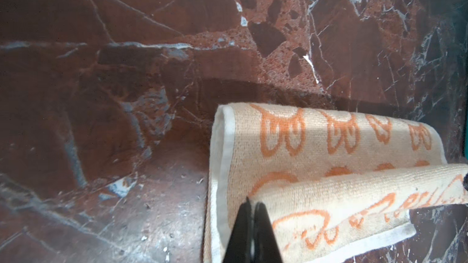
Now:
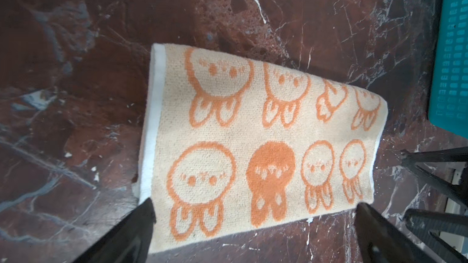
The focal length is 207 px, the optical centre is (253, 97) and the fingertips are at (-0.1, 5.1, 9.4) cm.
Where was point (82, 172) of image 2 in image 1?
[155, 254]
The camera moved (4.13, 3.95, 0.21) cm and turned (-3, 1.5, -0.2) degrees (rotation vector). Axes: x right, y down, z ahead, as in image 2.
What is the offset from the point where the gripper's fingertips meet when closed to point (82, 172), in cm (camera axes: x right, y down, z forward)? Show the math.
Same point in image 1: (155, 254)
Lens distortion: small
With the camera's turn undone = (155, 254) rotated by (3, -1.5, 0.2) degrees = (152, 239)
Shift in x = 152 - 82 = 70 px
Pixels from centre = 152 - 253 = -101 px
Depth = (focal length × move right - pixels from centre × move ahead) / shift = (207 × 4.13 - (-101) × 0.21) / 70 = (854.91 - (-21.21)) / 70 = 876.12 / 70 = 12.5 cm
Right of the camera ≈ -10.4 cm
Down from the camera ≈ 4.3 cm
From the fingertips = (right, down, depth) - fingertips = (-10.4, 4.3, 12.5) - (-0.1, 5.1, 9.4) = (-10.3, -0.8, 3.1) cm
Would the fingertips close on that exact spot? no
